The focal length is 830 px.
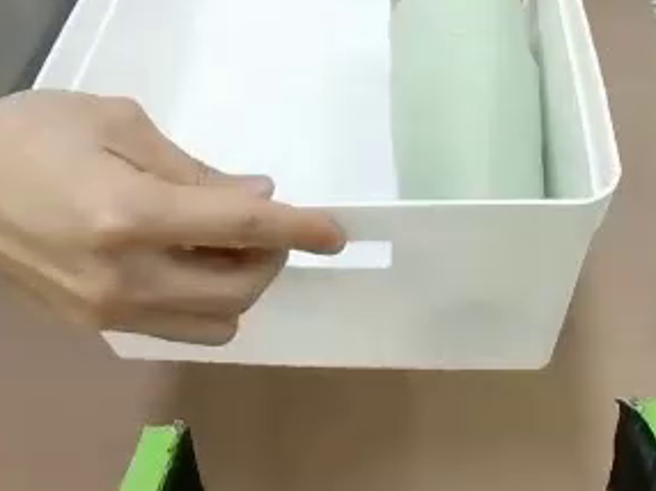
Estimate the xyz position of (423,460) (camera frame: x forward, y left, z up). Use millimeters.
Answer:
(504, -59, -133)

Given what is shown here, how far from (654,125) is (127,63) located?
17.24 inches

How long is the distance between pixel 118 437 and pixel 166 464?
0.443 metres

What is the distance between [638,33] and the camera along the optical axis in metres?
0.729

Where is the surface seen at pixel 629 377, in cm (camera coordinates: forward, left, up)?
(51.5, -19.6, -8.8)

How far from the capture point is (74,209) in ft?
0.833

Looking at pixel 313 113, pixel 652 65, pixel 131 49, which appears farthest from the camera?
pixel 652 65

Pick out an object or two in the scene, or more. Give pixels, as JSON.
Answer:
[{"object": "basket", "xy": [342, 292]}]

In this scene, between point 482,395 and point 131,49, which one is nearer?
point 131,49

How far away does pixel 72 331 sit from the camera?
23.78 inches

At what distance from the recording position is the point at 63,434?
54.8 cm

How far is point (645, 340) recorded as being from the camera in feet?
1.738

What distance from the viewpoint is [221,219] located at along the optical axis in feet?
0.874

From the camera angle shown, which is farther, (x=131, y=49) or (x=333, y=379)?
(x=333, y=379)

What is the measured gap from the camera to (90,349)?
0.592m

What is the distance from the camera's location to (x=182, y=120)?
50.2 centimetres

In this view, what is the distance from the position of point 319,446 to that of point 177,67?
0.255m

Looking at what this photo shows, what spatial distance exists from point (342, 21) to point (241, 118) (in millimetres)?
111
